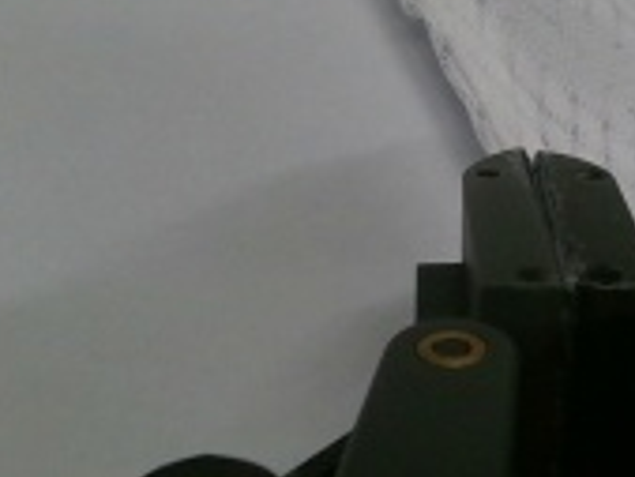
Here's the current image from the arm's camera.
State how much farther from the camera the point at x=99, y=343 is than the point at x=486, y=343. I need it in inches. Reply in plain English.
Just about 2.1 inches.
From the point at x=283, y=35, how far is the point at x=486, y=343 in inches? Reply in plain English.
3.7 inches or so.
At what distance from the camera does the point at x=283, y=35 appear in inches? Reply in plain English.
The point at x=283, y=35 sits about 6.0 inches away.
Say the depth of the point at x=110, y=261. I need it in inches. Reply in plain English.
The depth is 5.2 inches.
